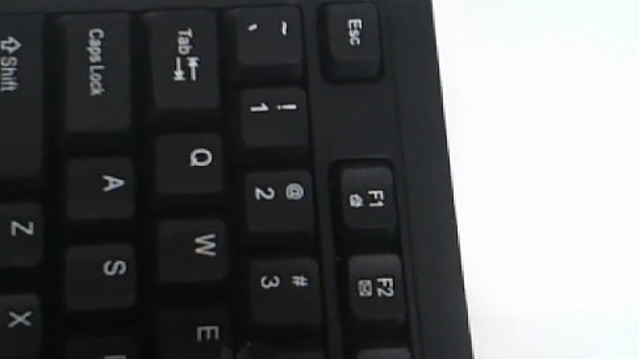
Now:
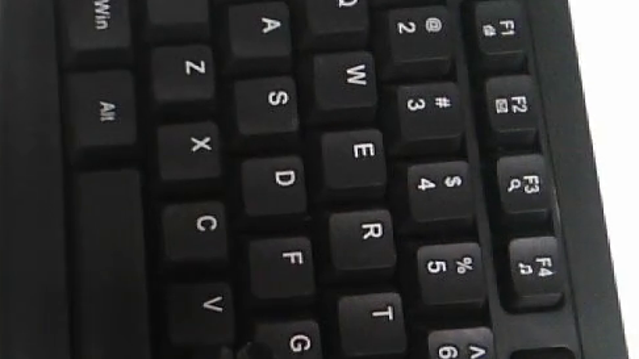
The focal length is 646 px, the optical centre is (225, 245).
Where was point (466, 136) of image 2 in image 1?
[326, 318]
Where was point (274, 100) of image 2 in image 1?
[110, 270]
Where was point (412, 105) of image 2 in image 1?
[265, 283]
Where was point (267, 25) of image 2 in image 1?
[109, 183]
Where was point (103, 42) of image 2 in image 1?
out of view
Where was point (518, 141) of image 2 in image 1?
[384, 328]
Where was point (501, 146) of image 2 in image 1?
[364, 334]
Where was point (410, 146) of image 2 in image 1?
[262, 329]
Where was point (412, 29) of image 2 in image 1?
[271, 195]
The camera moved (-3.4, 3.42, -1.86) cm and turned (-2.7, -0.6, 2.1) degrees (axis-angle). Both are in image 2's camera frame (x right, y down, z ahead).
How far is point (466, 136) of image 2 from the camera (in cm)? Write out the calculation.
Match in image 1: (326, 318)
Lens distortion: small
With the camera's turn undone = (326, 318) rotated by (2.7, 0.6, -2.1) degrees = (335, 284)
Parallax in y = 284 - 136 = 148 px
Pixels from centre = 284 - 245 = 39 px
Depth = (focal length * move down - pixels from centre * move ahead) / parallax = (646 * 3.42 - 39 * (-1.86)) / 148 = (2209.32 - (-72.54)) / 148 = 2281.86 / 148 = 15.4 cm
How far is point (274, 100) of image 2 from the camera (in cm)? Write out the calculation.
Match in image 1: (110, 270)
Lens distortion: small
With the camera's turn undone = (110, 270) rotated by (2.7, 0.6, -2.1) degrees = (117, 244)
Parallax in x = 117 - 274 = -157 px
Pixels from centre = 117 - 225 = -108 px
Depth = (focal length * move right - pixels from centre * move ahead) / parallax = (646 * (-3.4) - (-108) * (-1.86)) / (-157) = (-2196.4 - 200.88) / (-157) = -2397.28 / (-157) = 15.3 cm
